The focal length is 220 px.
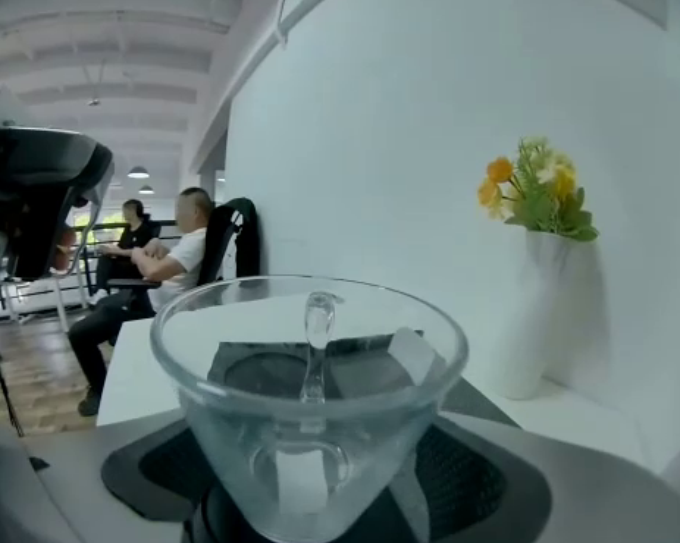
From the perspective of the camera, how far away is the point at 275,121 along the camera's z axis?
102.8 cm

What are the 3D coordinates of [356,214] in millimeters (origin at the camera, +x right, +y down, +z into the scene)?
(48, -166, 648)

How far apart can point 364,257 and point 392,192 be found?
7.44 inches

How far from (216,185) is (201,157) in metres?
0.964

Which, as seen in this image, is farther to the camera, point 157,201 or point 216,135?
point 157,201

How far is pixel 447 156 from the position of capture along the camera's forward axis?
1.452 feet

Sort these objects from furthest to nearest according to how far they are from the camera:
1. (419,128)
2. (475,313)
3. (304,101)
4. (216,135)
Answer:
(216,135) → (304,101) → (419,128) → (475,313)

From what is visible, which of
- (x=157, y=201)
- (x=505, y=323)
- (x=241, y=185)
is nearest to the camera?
(x=505, y=323)

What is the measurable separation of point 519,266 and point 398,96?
0.506 meters

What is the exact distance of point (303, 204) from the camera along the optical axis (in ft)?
2.810

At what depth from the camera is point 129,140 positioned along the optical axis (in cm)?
327.9

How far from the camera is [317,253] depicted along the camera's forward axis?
79.6 cm

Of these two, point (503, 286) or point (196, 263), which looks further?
point (196, 263)

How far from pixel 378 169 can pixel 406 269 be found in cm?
28.1

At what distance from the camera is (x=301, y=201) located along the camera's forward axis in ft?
2.839

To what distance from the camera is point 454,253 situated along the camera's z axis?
445mm

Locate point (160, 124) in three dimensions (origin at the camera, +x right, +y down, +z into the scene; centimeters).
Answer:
(-356.5, -319.3, 331.9)

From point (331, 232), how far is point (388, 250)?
0.777 feet

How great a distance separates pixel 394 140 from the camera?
53.9 cm

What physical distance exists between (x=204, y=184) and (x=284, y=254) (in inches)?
171.20

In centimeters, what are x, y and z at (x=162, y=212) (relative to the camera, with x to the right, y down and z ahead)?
(-465.9, -171.1, 477.9)

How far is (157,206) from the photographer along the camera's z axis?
4.686m

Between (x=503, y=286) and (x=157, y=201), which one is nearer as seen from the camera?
(x=503, y=286)
